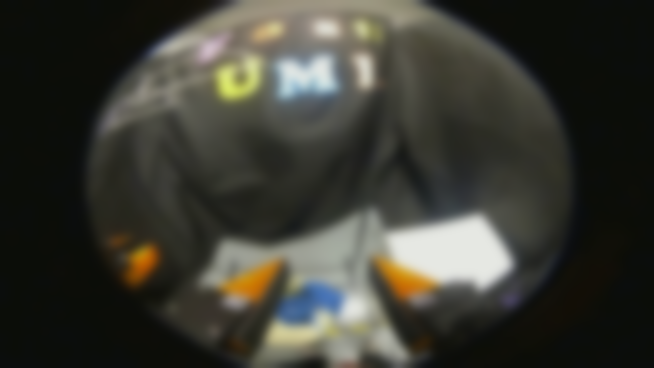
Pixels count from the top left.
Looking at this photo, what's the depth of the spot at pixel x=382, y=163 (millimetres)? 1088 mm
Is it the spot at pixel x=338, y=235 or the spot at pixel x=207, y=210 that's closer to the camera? the spot at pixel x=207, y=210
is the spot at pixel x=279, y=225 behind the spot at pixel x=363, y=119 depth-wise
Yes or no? yes
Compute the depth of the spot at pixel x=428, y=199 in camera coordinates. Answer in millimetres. 866 mm
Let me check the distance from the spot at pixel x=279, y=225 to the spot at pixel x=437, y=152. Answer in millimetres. 1145 mm
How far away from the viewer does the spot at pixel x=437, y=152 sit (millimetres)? 697 mm
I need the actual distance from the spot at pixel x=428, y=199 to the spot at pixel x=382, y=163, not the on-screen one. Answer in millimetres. 422 mm
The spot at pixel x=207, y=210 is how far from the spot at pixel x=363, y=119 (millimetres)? 1275 mm
